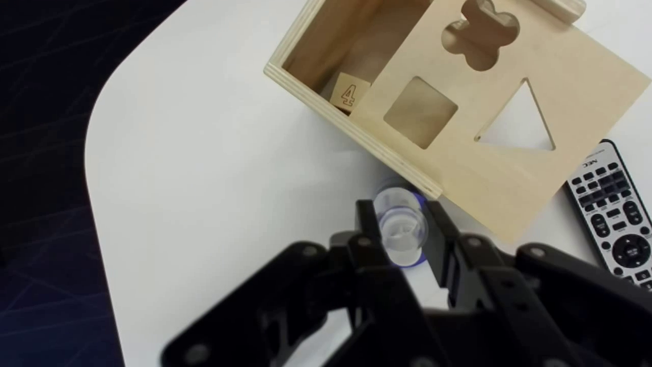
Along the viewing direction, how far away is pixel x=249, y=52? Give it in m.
Approximately 0.39 m.
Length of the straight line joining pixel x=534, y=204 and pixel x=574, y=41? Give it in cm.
I get 10 cm.
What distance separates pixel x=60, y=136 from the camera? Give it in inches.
I'd estimate 49 in.
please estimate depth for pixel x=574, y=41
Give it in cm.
Pixel x=574, y=41 sits about 23 cm away.
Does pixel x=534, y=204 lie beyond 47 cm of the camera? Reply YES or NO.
NO
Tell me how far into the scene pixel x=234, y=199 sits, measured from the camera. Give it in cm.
Maybe 41 cm.
